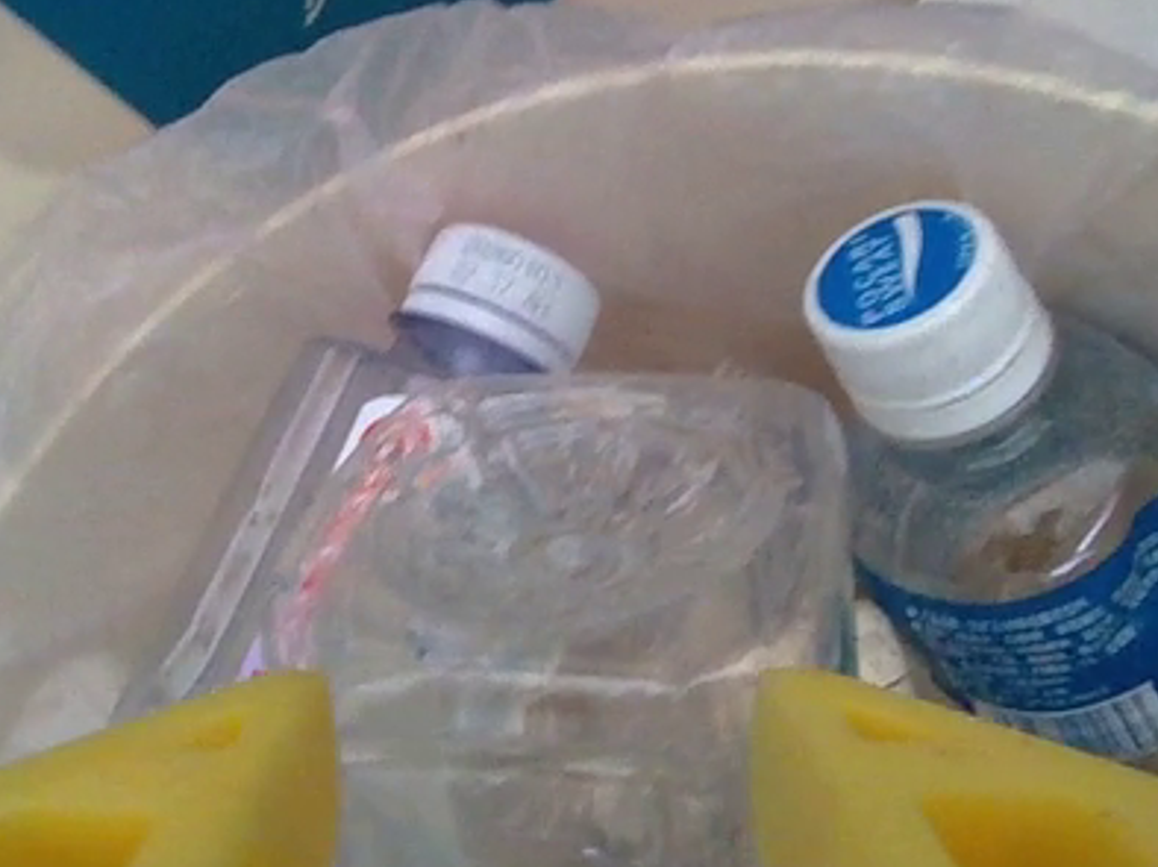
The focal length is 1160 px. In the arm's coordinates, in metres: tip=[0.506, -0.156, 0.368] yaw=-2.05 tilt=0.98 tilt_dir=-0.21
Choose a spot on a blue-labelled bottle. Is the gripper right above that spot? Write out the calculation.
Blue-labelled bottle: at (1056, 512)
Going straight down, the gripper lands at: (669, 768)
Error right in the image ≈ 0.045 m
Error up in the image ≈ 0.038 m
Image right, in the arm's axes = (cos(yaw), sin(yaw)) = (cos(-2.05), sin(-2.05)) = (-0.461, -0.887)
Image up, in the arm's axes = (-sin(yaw), cos(yaw)) = (0.887, -0.461)
Move = error right * image right + error up * image up = 0.045 * (-0.461, -0.887) + 0.038 * (0.887, -0.461) = (0.013, -0.057) m
Target = tip + move = (0.506, -0.156) + (0.013, -0.057) = (0.519, -0.213) m
Length of the move = sqrt(0.013^2 + (-0.057)^2) = 0.058 m
Lined up (within 0.02 m)? 0.058 >= 0.02, so no
